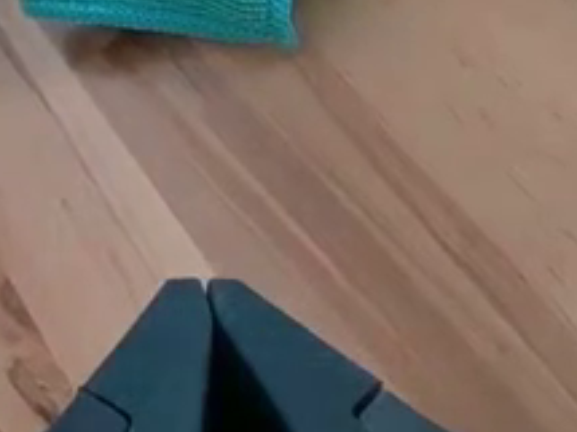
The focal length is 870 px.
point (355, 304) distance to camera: 20cm
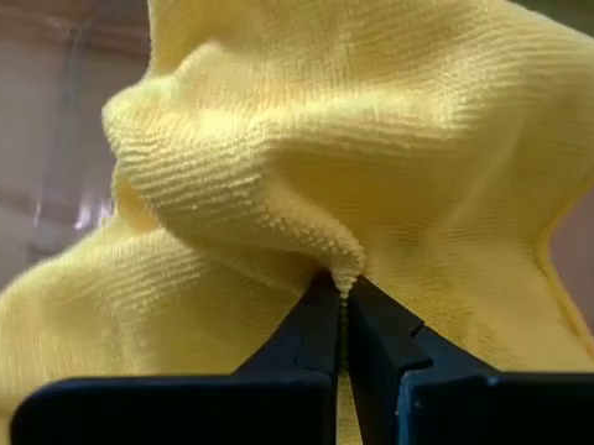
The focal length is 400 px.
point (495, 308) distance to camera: 11cm
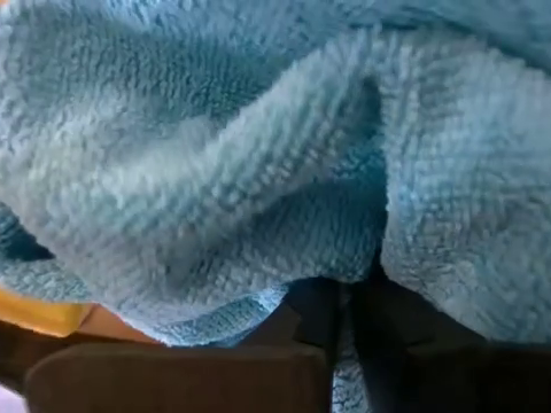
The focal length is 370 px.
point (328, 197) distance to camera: 8cm
